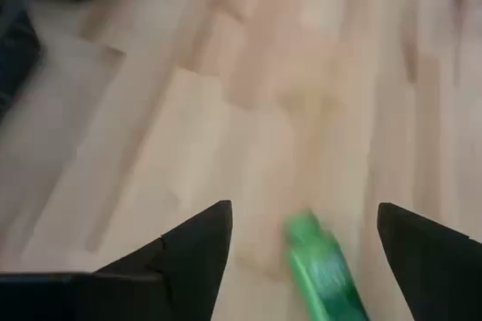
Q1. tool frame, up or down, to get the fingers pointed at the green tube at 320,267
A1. down

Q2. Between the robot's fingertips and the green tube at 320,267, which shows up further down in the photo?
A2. the green tube at 320,267

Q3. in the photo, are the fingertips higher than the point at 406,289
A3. yes

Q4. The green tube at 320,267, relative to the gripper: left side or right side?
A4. right

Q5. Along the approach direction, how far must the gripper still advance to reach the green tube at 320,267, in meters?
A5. 0.062

